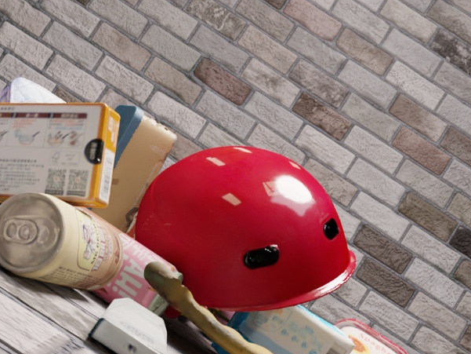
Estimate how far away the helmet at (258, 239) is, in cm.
70.8
